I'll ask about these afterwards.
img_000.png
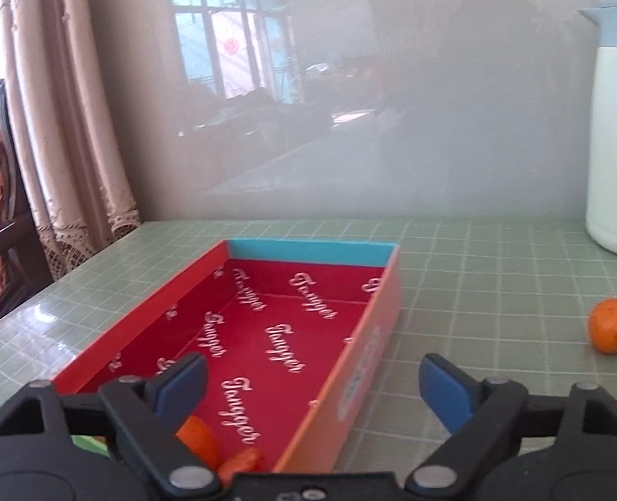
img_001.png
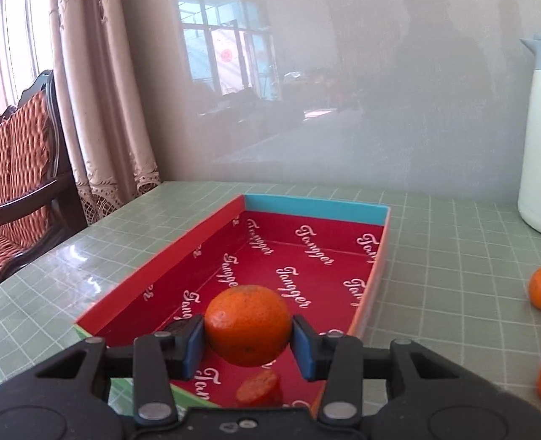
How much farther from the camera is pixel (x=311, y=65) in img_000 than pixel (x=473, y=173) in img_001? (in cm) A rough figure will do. 10
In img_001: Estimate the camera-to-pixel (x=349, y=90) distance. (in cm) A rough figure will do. 48
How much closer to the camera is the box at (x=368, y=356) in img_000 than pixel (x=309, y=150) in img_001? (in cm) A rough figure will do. 31
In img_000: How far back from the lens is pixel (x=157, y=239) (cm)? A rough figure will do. 60
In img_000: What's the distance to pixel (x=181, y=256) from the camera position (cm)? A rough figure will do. 53
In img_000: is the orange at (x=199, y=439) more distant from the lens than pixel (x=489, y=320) No.
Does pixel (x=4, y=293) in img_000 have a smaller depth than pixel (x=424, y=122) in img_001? No.
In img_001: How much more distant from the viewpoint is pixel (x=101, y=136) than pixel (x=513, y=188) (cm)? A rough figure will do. 22
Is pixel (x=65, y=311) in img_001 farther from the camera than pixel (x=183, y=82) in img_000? No.
